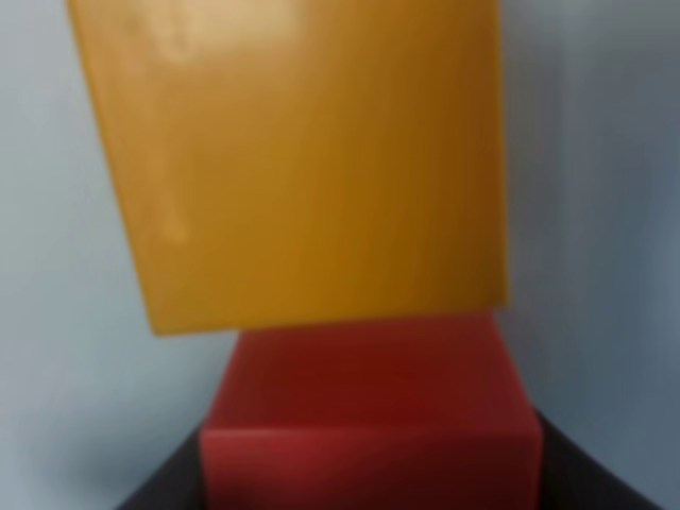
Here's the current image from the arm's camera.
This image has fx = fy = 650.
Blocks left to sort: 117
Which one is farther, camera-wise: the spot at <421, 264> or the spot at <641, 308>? It would be the spot at <641, 308>.
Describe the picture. A blurry close-up shows a yellow-orange square block above a red block, against a grey background with dark parts at the bottom edge.
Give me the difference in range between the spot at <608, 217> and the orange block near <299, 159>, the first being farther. The spot at <608, 217> is 0.043 m farther back.
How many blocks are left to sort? There are 117 blocks left to sort.
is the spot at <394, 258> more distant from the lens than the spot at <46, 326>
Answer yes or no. No.
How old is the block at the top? I can't tell its age from the photo.
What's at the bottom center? A red block
